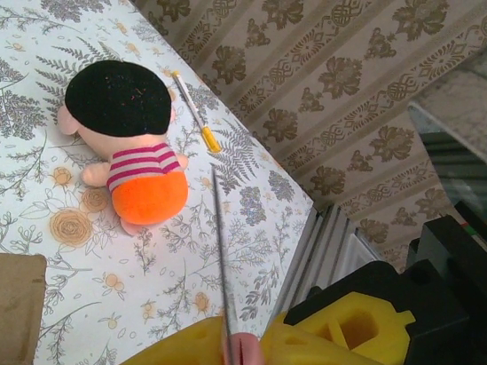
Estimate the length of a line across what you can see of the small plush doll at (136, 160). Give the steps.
True span ≈ 16.9 cm
Edges: (93, 64), (163, 220)
Apparent span = sqrt((163 - 93)^2 + (220 - 64)^2) = 171 px
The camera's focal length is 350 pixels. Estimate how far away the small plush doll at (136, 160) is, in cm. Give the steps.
Depth = focal length * true span / apparent span = 350 * 16.9 / 171 = 34.6 cm
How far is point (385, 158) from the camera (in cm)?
59.8
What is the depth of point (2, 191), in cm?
31.2
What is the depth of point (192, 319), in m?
0.39
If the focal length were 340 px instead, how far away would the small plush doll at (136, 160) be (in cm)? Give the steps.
Depth = focal length * true span / apparent span = 340 * 16.9 / 171 = 33.6 cm
